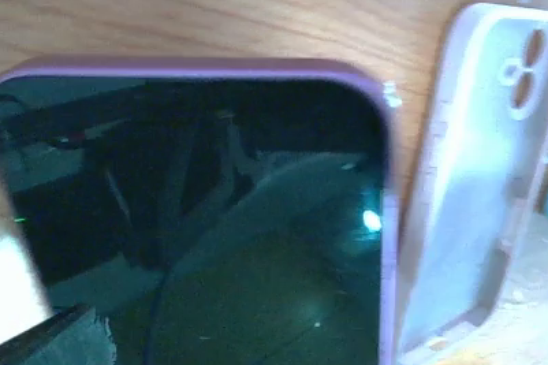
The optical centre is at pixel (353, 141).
Q1. Please provide the x, y, z coordinates, in m, of the phone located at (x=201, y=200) in a frame centered at the closed fingertips of the gripper and aligned with the camera (x right, y down, z forward).
A1. (-0.028, -0.024, -0.001)

